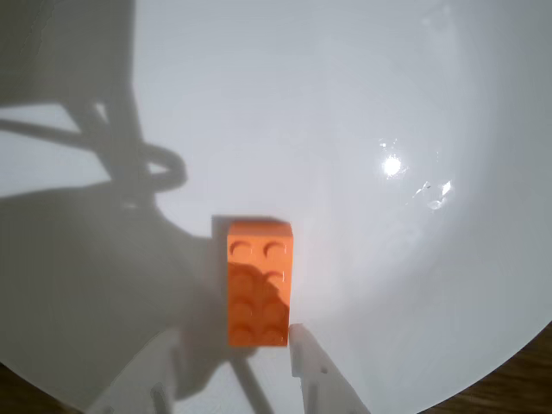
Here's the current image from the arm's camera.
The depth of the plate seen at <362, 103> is 8.2 centimeters.
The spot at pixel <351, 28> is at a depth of 7.6 centimeters.
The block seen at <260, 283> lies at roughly 8.5 centimeters from the camera.
